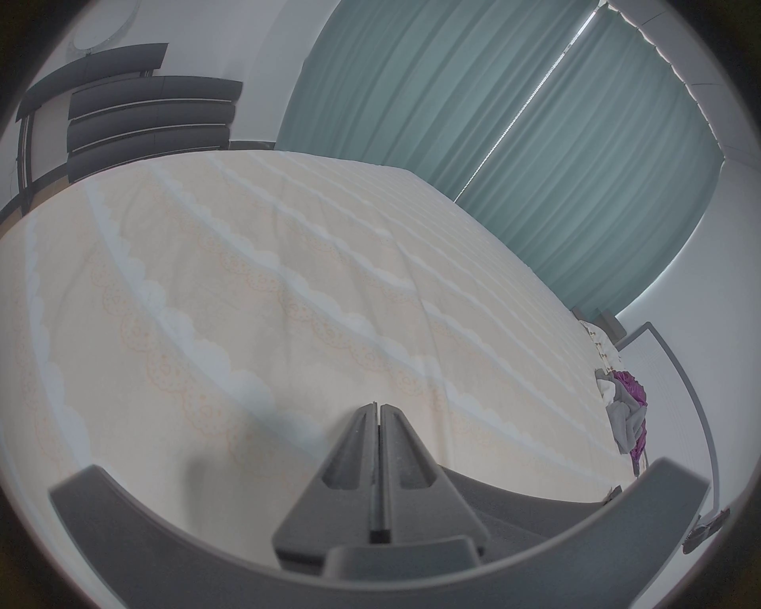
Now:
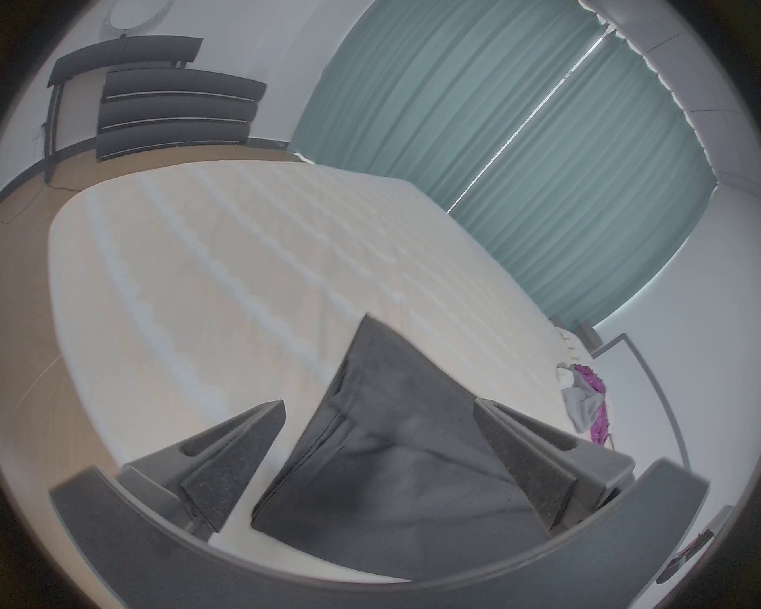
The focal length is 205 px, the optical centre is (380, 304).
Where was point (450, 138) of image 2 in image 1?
[449, 121]
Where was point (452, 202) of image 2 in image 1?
[457, 190]
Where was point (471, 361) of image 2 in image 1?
[536, 438]
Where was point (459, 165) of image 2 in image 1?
[461, 149]
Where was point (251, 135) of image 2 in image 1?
[232, 137]
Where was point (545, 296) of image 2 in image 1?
[563, 285]
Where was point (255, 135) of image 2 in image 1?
[237, 137]
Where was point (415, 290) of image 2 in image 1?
[449, 334]
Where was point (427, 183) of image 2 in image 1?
[427, 171]
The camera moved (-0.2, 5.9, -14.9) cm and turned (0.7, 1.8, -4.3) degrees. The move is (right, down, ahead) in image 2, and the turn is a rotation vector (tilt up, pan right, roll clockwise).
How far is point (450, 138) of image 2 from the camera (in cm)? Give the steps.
Match in image 1: (449, 121)
Lens distortion: too large to triangulate
Depth by eye ≈ 119.7 cm
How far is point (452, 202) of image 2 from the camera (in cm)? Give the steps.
Match in image 1: (457, 190)
Lens distortion: too large to triangulate
Depth by eye ≈ 143.4 cm
